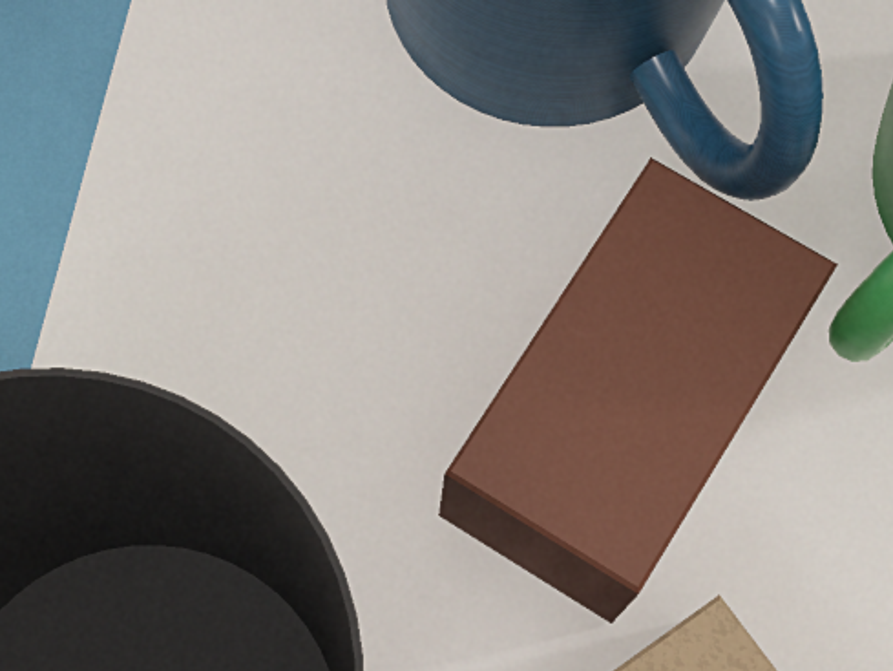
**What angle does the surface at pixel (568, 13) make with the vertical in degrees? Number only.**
2

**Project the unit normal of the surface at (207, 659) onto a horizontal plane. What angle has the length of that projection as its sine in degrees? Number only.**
0

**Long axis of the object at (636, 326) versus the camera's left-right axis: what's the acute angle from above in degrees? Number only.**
58

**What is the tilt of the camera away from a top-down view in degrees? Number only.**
19

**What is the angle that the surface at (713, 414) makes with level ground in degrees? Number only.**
0

